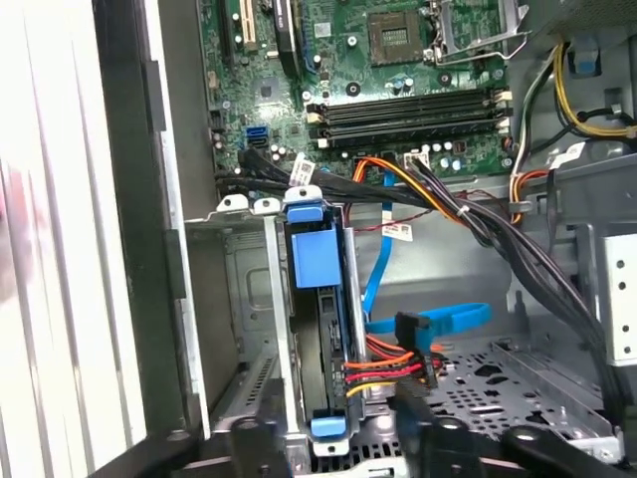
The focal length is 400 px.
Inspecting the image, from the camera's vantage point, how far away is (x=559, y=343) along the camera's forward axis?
28.9 centimetres

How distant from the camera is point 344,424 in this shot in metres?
0.190

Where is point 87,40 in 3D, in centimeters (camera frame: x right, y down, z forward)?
(-20.4, -18.1, 34.8)

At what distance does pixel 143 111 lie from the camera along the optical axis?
172 mm

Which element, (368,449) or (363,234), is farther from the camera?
(363,234)

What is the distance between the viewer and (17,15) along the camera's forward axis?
348 millimetres

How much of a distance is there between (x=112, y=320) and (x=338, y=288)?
0.846 feet

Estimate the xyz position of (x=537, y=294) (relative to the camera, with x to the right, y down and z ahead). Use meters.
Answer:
(0.126, 0.029, 0.222)

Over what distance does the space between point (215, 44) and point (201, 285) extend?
7.98 inches

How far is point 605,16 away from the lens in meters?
0.272

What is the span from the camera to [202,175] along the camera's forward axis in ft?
0.942

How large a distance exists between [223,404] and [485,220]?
211 millimetres

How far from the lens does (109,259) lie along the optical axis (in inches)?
13.94

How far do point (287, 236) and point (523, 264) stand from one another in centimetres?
14.2

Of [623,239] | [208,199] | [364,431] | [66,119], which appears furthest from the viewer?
[66,119]

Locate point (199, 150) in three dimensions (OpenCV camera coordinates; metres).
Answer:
(-0.086, -0.068, 0.290)

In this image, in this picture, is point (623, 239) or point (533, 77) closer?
point (623, 239)

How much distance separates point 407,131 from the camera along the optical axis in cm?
30.2

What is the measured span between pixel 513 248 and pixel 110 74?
23.5 cm

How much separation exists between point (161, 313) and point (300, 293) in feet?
0.209

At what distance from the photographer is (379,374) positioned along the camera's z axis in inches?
7.61

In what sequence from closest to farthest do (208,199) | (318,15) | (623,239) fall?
(623,239), (208,199), (318,15)

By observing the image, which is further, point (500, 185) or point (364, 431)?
point (500, 185)
